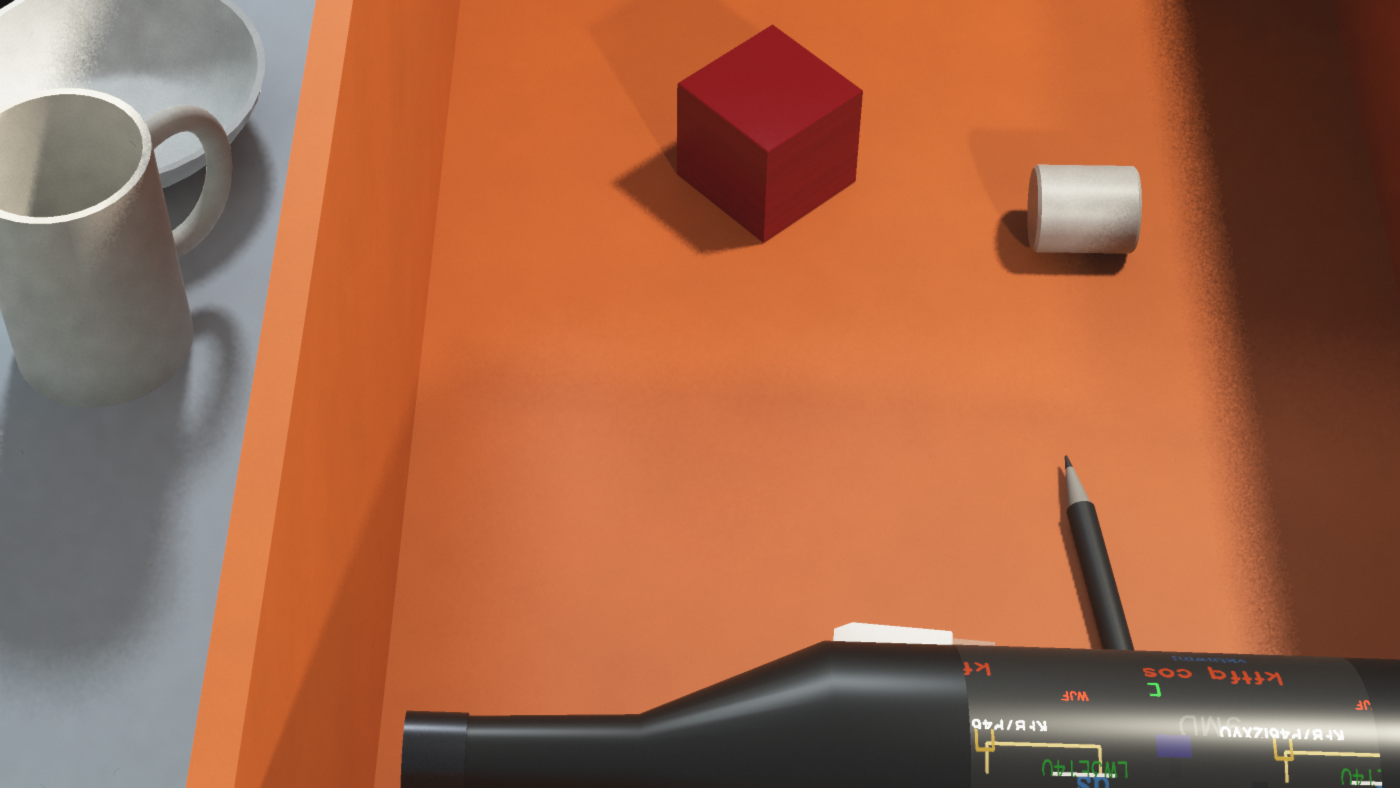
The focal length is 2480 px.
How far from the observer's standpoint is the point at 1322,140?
101.9 centimetres

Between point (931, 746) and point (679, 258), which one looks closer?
point (931, 746)

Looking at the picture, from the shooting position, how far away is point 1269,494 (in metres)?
0.902

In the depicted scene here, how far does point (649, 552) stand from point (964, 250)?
0.192m

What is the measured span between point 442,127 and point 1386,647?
0.420 meters

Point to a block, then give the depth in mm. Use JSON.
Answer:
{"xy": [768, 132], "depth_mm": 946}

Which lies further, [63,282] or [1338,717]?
[63,282]

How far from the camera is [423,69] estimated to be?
93.3 cm

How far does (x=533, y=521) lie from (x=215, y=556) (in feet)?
0.373

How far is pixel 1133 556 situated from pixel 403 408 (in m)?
0.266

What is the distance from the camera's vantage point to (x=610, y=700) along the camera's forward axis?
2.766 feet

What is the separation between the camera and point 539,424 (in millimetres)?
919

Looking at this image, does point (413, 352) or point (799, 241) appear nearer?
point (413, 352)

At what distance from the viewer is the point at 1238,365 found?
941 millimetres

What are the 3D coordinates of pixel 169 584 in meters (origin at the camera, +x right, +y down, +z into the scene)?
(-0.188, 0.067, 0.876)

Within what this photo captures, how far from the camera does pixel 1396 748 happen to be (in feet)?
2.173

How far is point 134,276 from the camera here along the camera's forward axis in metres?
0.886

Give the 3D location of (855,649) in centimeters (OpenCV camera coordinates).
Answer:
(4.3, 7.0, 68.0)
